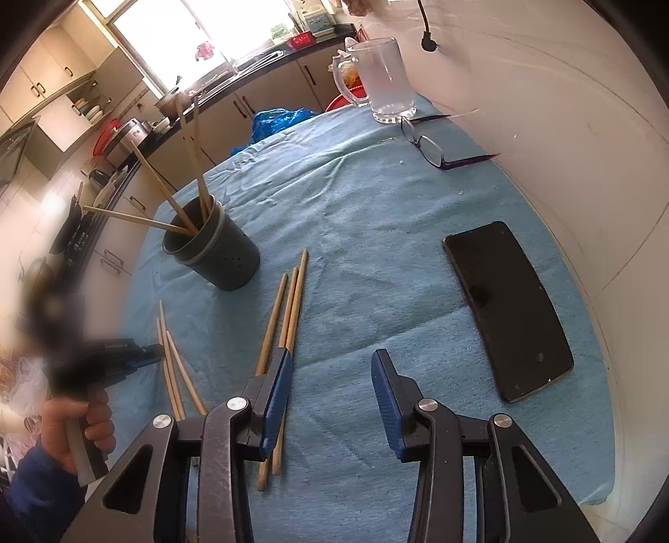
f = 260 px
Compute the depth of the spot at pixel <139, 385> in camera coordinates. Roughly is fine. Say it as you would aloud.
thirty centimetres
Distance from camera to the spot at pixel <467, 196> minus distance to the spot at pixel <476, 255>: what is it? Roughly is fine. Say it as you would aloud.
four centimetres
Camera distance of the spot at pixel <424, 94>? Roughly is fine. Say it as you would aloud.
fifty-nine centimetres
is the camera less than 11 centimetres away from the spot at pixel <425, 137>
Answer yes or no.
no
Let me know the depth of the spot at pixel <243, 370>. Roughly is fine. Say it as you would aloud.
twenty-five centimetres
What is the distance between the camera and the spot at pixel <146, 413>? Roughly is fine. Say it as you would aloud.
twenty-seven centimetres
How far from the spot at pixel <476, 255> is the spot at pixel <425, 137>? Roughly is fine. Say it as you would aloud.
eighteen centimetres
